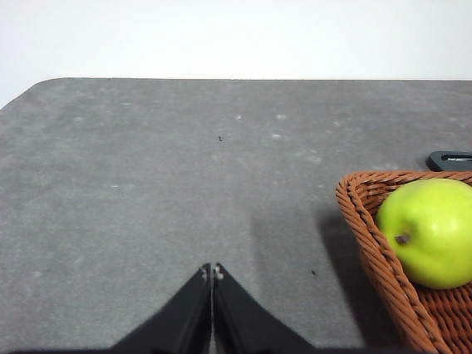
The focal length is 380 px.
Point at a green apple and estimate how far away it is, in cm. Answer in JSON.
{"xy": [425, 218], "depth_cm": 23.2}
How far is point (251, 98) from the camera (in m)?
0.641
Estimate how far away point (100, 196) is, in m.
0.382
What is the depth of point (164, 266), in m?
0.301
